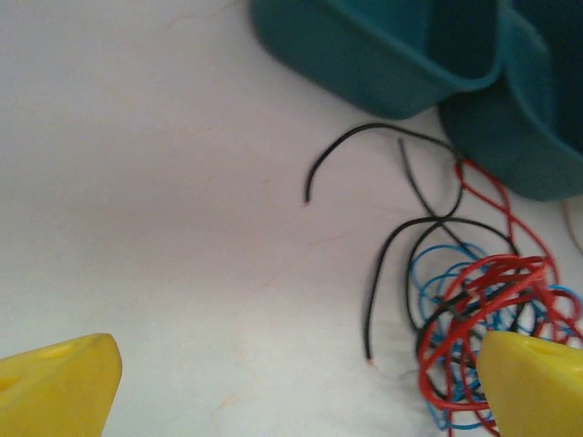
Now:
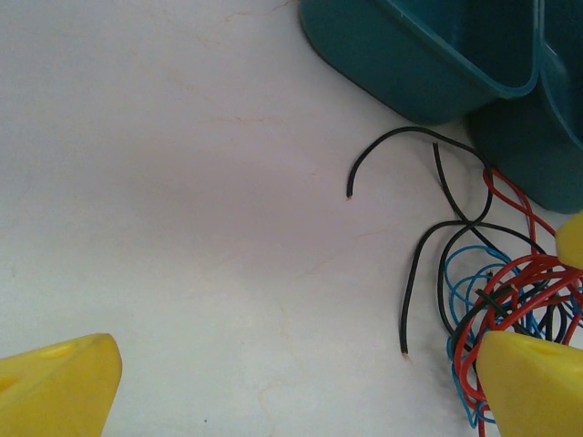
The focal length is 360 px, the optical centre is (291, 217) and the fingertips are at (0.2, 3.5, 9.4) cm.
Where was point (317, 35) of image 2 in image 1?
[269, 36]
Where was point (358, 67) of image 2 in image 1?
[313, 66]
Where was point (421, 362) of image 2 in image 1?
[387, 367]
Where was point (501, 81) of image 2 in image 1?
[461, 74]
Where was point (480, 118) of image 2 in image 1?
[450, 110]
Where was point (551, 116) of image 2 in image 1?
[517, 106]
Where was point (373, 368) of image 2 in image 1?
[335, 377]
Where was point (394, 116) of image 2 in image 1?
[357, 112]
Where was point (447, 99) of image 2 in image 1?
[406, 95]
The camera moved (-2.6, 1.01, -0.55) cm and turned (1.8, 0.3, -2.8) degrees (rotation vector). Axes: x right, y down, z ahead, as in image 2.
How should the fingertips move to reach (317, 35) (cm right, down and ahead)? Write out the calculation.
Match in image 1: (269, 36)
Lens distortion: small
With the camera's turn undone = (269, 36) rotated by (-1.8, -0.3, 2.8) degrees = (276, 49)
Parallax in x = 276 − 317 = -41 px
Pixels from centre = 276 − 291 = -15 px
Depth = (focal length × move right − pixels from centre × move ahead) / parallax = (360 × (-2.6) − (-15) × (-0.55)) / (-41) = (-936 − 8.25) / (-41) = -944.25 / (-41) = 23.0 cm
Right of the camera ≈ 1.6 cm
Down from the camera ≈ -11.8 cm
Offset = (right, down, depth) − fingertips = (1.6, -11.8, 23.0) − (0.2, 3.5, 9.4) = (1.4, -15.3, 13.6) cm
Between the fingers? no
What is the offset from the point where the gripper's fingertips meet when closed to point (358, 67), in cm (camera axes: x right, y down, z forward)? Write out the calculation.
Match in image 1: (313, 66)
Lens distortion: small
With the camera's turn undone = (313, 66) rotated by (-1.8, -0.3, 2.8) degrees = (318, 80)
Parallax in x = 318 − 358 = -40 px
Pixels from centre = 318 − 291 = 27 px
Depth = (focal length × move right − pixels from centre × move ahead) / parallax = (360 × (-2.6) − 27 × (-0.55)) / (-40) = (-936 − (-14.85)) / (-40) = -921.15 / (-40) = 23.0 cm
Right of the camera = (x − centre x) × depth / focal length = (358 − 291) × 23.0 / 360 = 4.3 cm
Down from the camera = (y − centre y) × depth / focal length = (67 − 217) × 23.0 / 360 = -9.6 cm
Offset = (right, down, depth) − fingertips = (4.3, -9.6, 23.0) − (0.2, 3.5, 9.4) = (4.1, -13.1, 13.6) cm
Between the fingers? no
